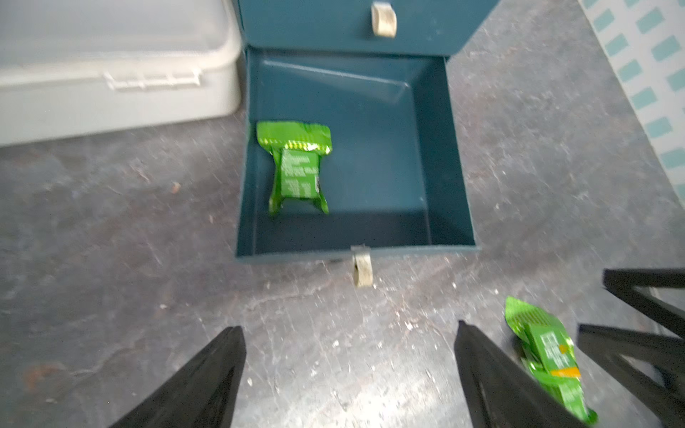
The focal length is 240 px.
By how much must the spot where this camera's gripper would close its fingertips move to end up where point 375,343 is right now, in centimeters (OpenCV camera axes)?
(2.7, 6.5, 12.1)

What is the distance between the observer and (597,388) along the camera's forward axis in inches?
10.30

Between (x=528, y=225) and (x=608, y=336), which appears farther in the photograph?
(x=528, y=225)

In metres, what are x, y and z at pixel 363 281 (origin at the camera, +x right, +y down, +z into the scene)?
(0.014, 0.054, 0.188)

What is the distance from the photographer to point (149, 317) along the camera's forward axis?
179mm

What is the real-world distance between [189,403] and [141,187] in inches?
7.75

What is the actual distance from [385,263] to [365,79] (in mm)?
201

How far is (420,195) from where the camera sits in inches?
10.41

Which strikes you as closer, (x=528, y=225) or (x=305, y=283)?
(x=305, y=283)

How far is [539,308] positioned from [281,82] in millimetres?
368

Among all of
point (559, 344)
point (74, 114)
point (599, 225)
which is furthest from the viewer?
point (599, 225)

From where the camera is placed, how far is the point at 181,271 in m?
0.193

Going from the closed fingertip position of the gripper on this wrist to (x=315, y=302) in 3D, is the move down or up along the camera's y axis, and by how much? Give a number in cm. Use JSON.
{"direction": "down", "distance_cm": 2.8}

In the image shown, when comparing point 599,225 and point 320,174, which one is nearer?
point 320,174

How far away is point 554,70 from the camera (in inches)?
15.68

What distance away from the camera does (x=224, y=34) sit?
165 millimetres

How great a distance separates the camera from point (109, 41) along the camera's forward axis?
13.9 cm

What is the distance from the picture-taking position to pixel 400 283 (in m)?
0.236

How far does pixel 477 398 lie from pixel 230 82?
24.0cm

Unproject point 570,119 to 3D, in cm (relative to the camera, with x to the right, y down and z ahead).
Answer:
(35.4, -12.9, 37.5)

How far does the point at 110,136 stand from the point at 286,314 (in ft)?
0.679

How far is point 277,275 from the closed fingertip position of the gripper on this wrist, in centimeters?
12.9

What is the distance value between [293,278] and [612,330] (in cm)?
22.2

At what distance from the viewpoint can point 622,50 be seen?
49.2 cm

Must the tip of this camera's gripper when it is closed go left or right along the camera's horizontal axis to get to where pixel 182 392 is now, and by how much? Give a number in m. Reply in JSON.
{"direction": "left", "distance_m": 0.044}

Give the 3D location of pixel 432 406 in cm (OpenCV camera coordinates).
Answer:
(7.9, 16.8, 21.5)

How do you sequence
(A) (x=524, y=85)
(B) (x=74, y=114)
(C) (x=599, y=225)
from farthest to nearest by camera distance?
(A) (x=524, y=85) > (C) (x=599, y=225) > (B) (x=74, y=114)
